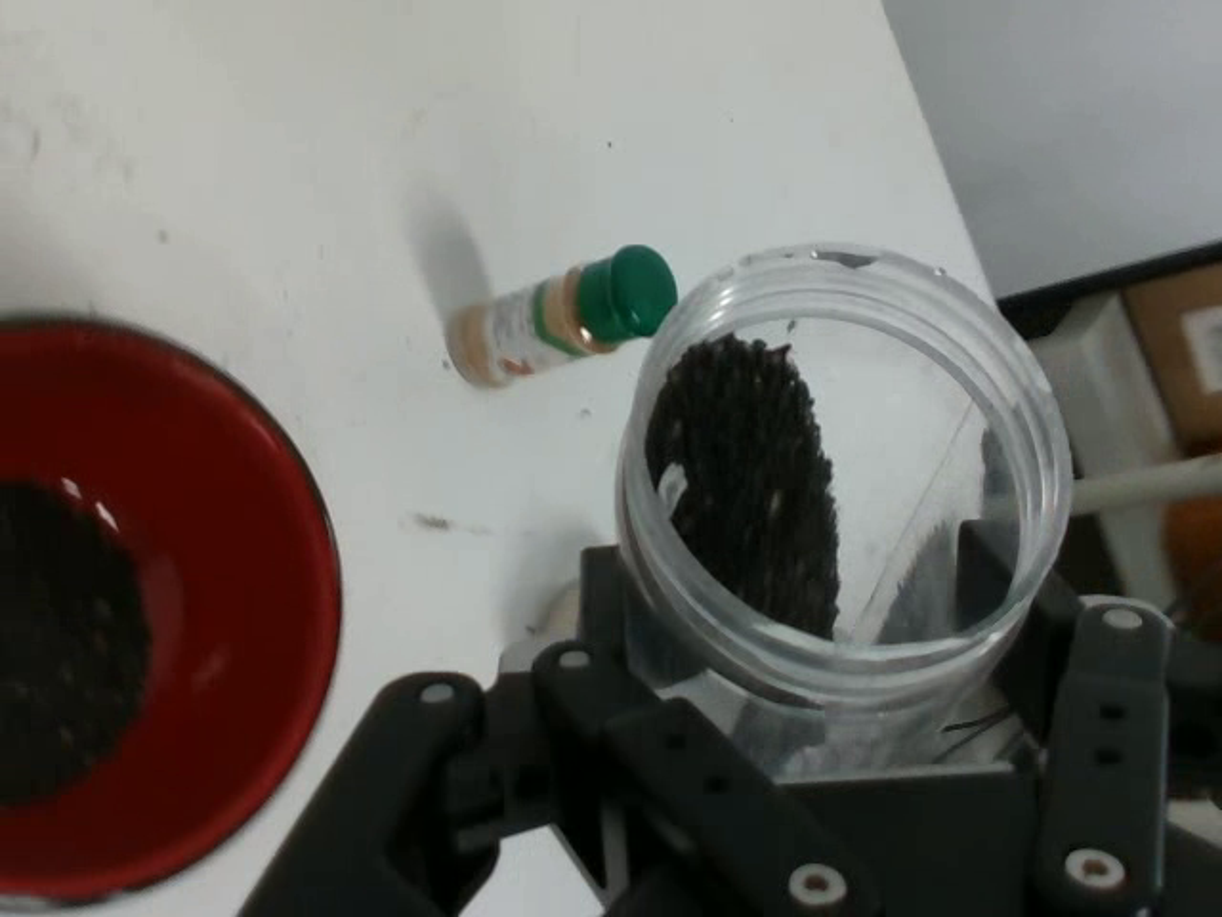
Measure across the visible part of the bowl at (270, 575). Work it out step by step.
Actual size ≈ 14.9 cm
Edge pixels: (170, 342), (170, 875)
Size in the image = 875 − 342 = 533 px
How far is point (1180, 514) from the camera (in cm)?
129.5
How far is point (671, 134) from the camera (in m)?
0.64
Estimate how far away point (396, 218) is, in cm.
48.7
